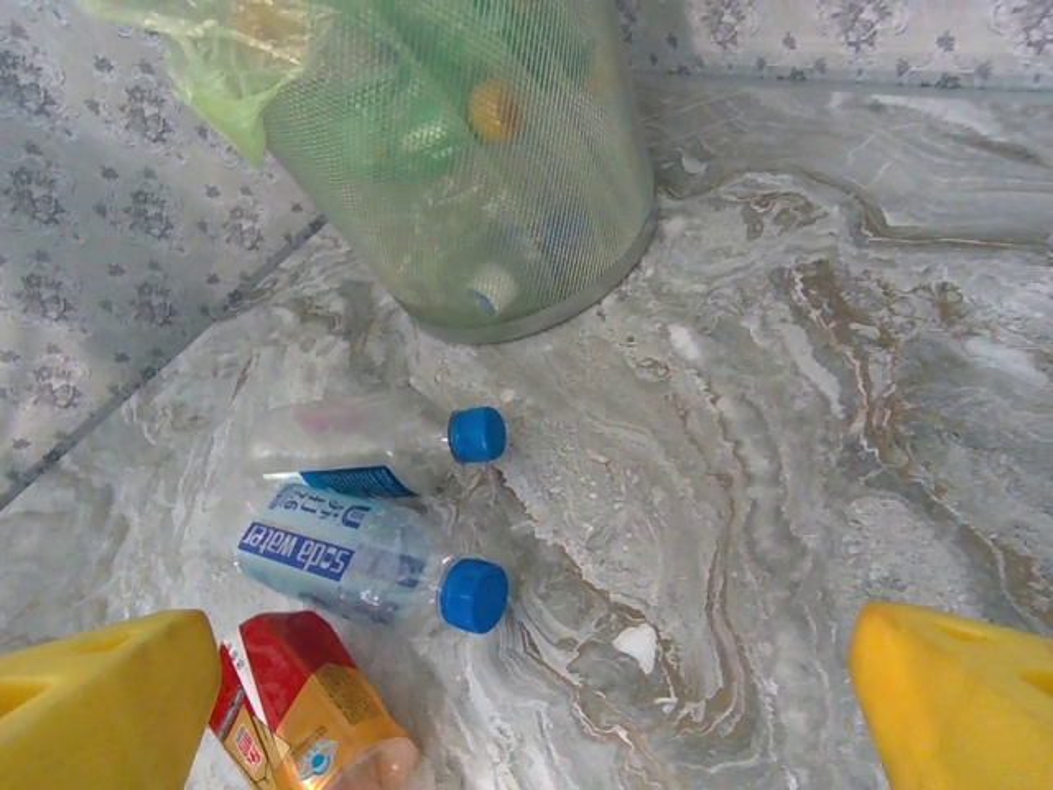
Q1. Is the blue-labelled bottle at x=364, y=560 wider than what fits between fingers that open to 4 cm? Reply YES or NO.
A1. YES.

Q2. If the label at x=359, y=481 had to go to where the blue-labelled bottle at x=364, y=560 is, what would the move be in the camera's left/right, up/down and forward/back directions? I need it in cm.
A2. 1.8 cm to the right, 2.9 cm down, 6.0 cm back.

